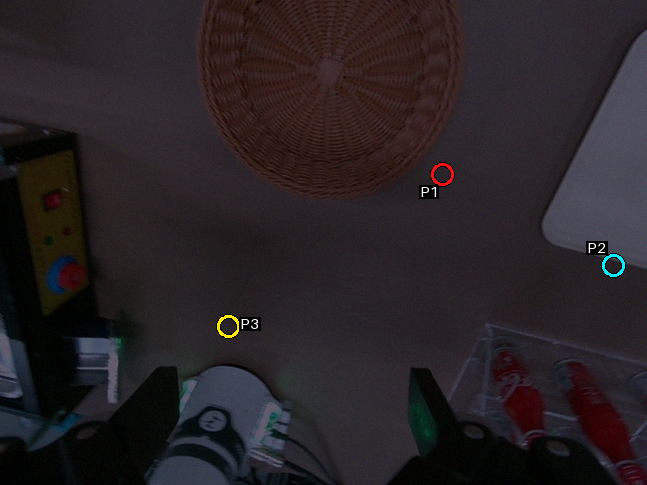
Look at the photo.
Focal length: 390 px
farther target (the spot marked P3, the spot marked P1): the spot marked P3
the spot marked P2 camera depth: 0.526 m
